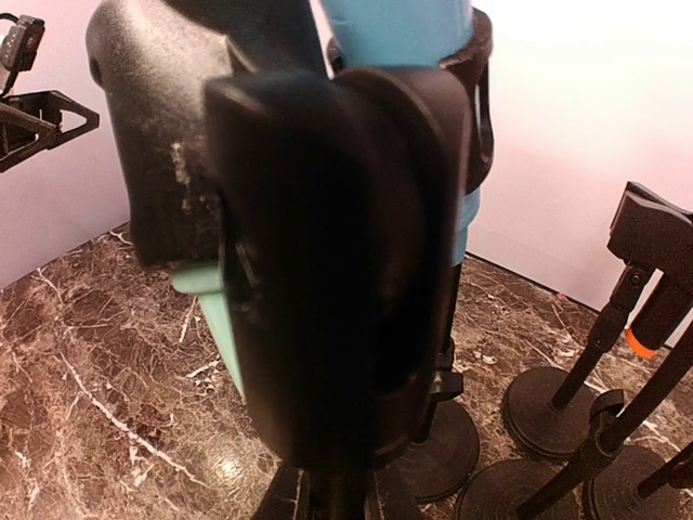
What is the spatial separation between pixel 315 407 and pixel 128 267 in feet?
1.890

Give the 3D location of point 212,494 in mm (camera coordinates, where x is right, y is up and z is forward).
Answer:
(-105, -197, 260)

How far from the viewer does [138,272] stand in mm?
515

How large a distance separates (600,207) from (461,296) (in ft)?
0.732

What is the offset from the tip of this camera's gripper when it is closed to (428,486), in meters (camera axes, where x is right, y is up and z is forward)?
(0.073, -0.128, 0.159)

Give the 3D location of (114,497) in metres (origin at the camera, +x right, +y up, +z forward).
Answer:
(-0.198, -0.211, 0.243)

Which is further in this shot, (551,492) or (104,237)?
(104,237)

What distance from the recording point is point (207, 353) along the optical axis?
39.0cm

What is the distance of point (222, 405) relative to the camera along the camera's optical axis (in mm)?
336

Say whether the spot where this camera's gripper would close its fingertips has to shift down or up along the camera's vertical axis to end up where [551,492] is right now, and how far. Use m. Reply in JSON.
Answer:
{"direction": "down", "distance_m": 0.100}

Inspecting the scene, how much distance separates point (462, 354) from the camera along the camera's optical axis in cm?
38.6

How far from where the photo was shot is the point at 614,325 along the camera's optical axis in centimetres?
22.4

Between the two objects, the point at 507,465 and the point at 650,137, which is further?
the point at 650,137

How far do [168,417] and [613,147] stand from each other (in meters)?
0.583

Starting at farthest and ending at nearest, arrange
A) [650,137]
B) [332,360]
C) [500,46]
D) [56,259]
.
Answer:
[56,259] > [500,46] > [650,137] > [332,360]

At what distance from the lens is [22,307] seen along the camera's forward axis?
0.441 meters

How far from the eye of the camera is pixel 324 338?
4.5cm

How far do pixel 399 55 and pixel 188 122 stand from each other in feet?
0.144

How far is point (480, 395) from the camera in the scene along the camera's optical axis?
339 mm

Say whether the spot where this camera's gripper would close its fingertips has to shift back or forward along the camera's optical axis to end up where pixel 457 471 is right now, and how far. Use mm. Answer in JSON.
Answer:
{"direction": "forward", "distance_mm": 167}

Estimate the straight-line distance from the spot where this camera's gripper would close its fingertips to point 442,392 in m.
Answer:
0.114

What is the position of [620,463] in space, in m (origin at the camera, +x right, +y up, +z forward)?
(0.266, -0.188, 0.239)

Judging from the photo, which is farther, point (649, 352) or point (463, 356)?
point (463, 356)

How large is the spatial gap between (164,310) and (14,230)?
1.254 feet

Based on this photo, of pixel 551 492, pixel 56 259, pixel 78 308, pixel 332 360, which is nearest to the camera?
pixel 332 360

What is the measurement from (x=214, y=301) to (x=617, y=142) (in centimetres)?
48.2

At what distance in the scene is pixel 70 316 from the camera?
42.9 cm
